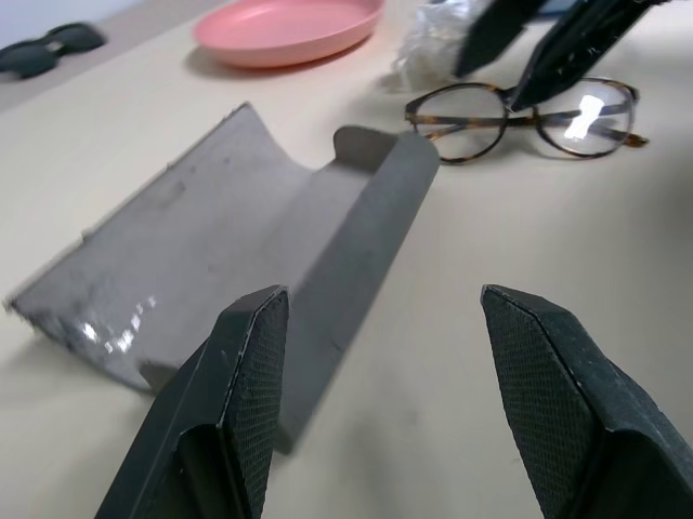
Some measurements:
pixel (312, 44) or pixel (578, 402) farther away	pixel (312, 44)
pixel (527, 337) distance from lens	8.0 cm
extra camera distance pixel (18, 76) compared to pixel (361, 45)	8.0 cm
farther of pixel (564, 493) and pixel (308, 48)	pixel (308, 48)
